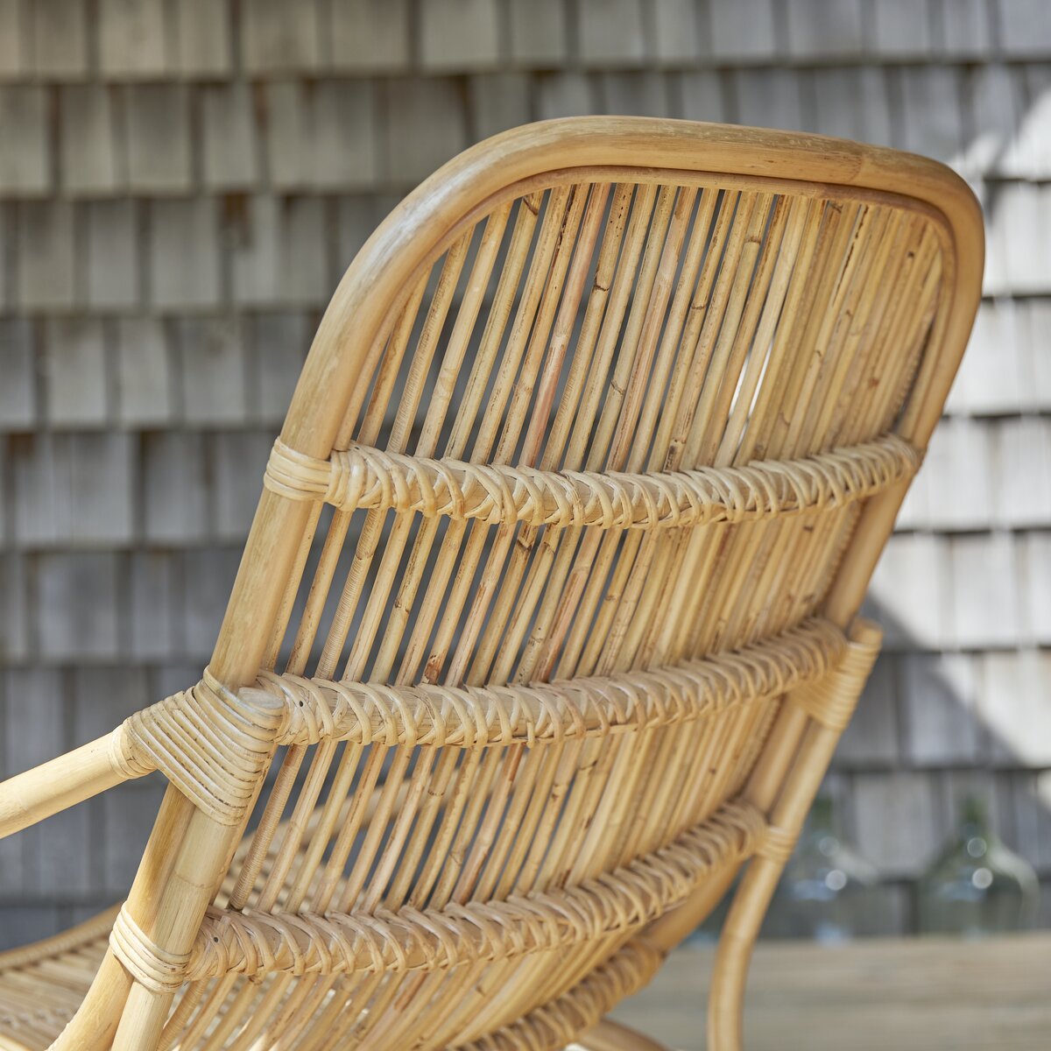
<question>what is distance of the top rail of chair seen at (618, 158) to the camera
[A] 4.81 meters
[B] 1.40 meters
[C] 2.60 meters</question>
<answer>B</answer>
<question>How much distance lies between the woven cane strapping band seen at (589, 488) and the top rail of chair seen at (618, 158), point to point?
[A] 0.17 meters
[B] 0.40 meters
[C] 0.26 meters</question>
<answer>C</answer>
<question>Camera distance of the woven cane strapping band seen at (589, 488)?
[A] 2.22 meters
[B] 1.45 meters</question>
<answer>B</answer>
